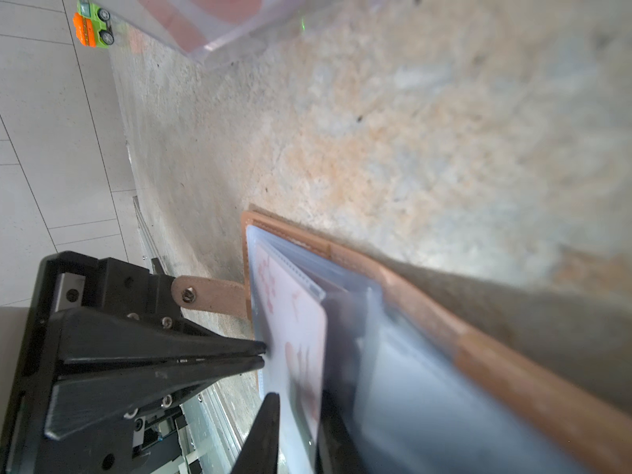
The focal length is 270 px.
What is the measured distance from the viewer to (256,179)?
0.370ft

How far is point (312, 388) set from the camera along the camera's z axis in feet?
0.266

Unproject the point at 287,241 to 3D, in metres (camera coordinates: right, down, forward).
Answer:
(-0.011, 0.002, 0.099)

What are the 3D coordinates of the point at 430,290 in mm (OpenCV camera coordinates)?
(25, 11, 61)

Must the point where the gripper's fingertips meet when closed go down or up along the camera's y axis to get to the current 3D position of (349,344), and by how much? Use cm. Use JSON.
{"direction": "up", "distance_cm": 2.7}

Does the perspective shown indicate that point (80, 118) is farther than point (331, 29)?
Yes

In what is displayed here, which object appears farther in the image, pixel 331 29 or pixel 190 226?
pixel 190 226

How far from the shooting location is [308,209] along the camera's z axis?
89mm

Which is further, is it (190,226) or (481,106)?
(190,226)

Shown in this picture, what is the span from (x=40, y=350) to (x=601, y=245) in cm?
18.4

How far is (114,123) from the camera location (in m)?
0.504

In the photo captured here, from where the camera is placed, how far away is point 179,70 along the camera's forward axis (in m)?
0.162

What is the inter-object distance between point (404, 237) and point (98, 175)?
669 mm

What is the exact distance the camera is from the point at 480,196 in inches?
1.97

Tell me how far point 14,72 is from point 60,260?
1.681ft

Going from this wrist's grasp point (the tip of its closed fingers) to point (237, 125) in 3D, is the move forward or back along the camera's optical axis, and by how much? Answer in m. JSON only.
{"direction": "forward", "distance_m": 0.025}

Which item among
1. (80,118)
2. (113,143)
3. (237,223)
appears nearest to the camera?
(237,223)

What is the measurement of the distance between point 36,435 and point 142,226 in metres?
0.492

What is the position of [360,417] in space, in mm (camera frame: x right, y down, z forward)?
(13, 49, 76)

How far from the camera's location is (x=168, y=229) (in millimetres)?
312

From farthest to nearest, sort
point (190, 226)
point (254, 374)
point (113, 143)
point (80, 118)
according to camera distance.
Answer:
1. point (113, 143)
2. point (80, 118)
3. point (190, 226)
4. point (254, 374)

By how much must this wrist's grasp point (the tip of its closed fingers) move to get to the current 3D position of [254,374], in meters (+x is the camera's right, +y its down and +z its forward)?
(-0.033, 0.028, 0.075)

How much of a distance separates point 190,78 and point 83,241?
61.1cm

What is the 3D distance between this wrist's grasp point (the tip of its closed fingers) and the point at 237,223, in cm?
8.6

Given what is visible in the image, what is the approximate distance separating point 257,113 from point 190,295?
0.348 ft

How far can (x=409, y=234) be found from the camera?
62 millimetres

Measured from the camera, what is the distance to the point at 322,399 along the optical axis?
0.262ft
